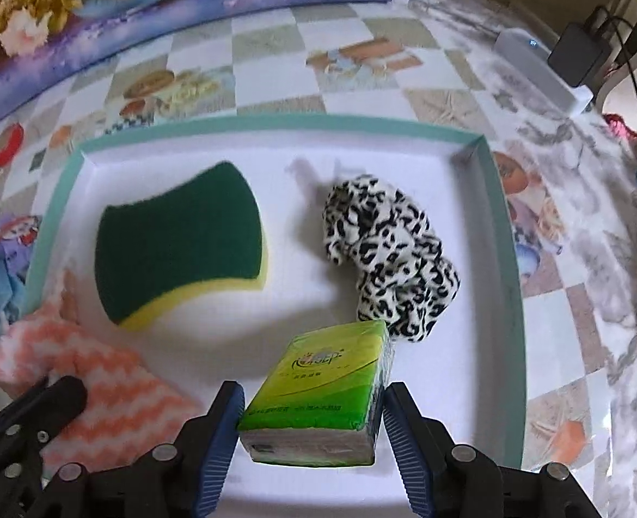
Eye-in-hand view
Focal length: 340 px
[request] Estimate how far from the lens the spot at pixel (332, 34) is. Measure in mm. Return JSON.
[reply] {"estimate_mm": 273}
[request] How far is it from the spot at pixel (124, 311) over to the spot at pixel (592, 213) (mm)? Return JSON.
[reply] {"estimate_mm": 335}
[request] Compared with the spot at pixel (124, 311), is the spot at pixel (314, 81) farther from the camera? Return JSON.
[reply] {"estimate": true}
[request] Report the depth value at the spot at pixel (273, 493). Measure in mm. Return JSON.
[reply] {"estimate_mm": 141}
